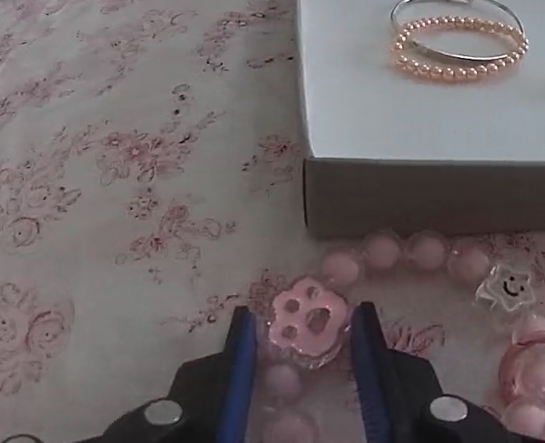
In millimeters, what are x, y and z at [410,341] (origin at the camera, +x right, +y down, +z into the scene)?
(37, 33, 125)

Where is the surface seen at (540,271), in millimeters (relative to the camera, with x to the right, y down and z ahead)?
(83, 16, 133)

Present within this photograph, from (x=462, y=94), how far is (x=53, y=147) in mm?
172

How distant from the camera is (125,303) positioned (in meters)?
0.139

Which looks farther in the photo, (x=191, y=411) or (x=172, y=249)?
(x=172, y=249)

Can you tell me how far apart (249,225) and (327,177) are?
0.128 feet

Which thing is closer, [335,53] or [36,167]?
[36,167]

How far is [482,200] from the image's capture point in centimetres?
12.7

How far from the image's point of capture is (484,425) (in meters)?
0.068

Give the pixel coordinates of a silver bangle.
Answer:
(457,46)

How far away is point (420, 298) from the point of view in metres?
0.132

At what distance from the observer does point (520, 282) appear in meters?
0.125

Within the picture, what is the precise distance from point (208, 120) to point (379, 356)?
0.407ft

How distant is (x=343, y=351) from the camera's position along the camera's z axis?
123 millimetres

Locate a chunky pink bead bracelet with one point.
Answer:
(387, 251)

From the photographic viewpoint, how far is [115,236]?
0.155 metres

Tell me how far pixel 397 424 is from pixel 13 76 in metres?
0.247

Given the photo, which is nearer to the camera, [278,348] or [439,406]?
[439,406]

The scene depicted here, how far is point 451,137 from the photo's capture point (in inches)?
6.64
